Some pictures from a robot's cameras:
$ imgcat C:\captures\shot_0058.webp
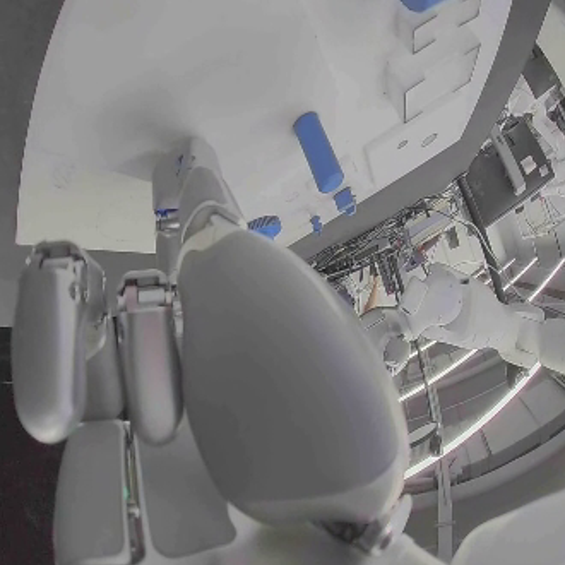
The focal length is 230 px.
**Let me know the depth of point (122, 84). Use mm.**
63

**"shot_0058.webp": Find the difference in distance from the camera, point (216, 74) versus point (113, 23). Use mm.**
39

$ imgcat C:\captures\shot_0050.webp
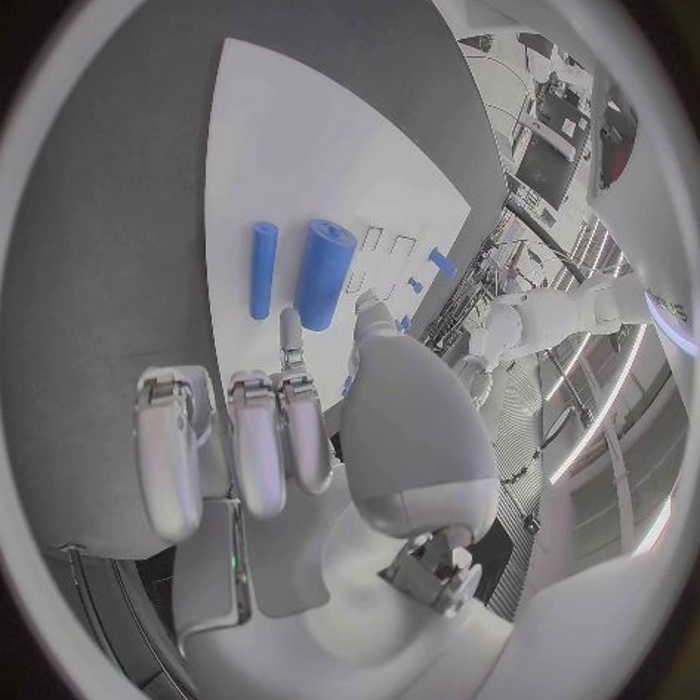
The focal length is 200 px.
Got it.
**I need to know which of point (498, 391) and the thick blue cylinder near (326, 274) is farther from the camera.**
point (498, 391)

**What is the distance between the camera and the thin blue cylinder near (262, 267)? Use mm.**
106

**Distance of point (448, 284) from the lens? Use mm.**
515

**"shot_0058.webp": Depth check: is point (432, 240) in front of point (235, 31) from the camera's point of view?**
no

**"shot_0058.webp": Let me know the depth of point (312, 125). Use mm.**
122

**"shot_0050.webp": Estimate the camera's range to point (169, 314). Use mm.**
88

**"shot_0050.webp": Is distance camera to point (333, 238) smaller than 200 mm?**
yes

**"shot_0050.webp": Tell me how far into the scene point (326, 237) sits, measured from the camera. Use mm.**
110

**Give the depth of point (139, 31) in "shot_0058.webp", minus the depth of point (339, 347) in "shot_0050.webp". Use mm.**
-213

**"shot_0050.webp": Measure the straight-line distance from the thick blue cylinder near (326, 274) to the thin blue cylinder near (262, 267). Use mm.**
39

